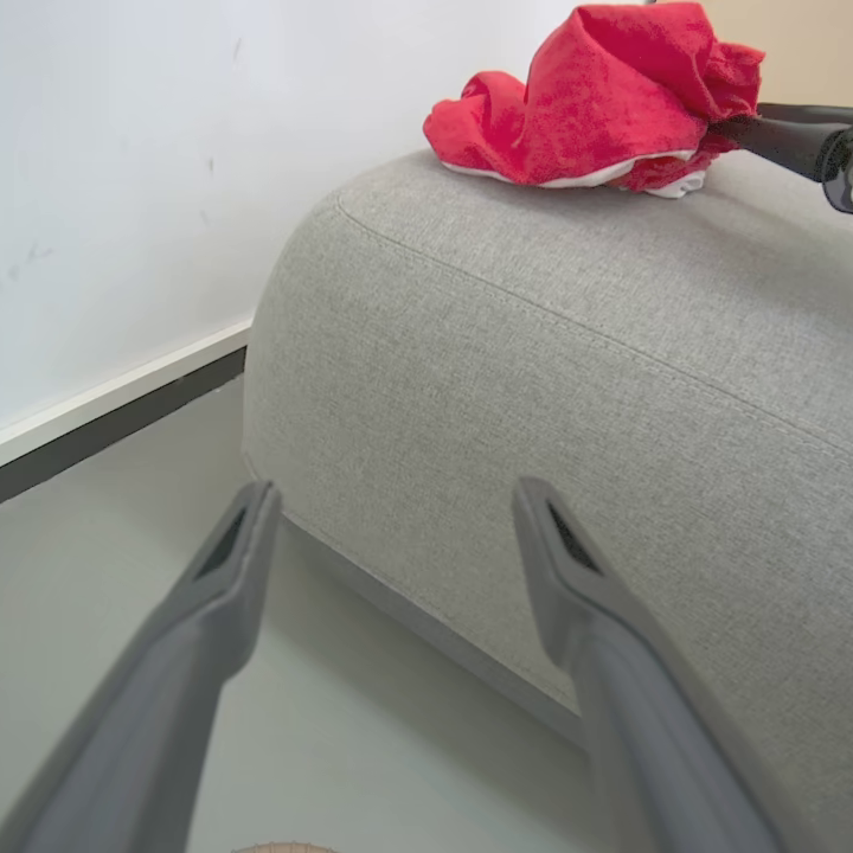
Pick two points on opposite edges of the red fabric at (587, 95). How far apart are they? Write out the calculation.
Real span ≈ 16.2 cm
Endpoints: (462, 95), (757, 95)
Span in pixels = 757 − 462 = 295 px
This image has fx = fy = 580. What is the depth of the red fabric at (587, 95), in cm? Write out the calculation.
Distance from the camera = focal length × real span ÷ span in pixels = 580 × 16.2 ÷ 295 = 31.9 cm
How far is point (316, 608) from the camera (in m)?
0.511
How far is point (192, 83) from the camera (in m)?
0.475
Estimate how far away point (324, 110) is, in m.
0.625
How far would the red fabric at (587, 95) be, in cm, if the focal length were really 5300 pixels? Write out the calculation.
Distance from the camera = focal length × real span ÷ span in pixels = 5300 × 16.2 ÷ 295 = 291.1 cm
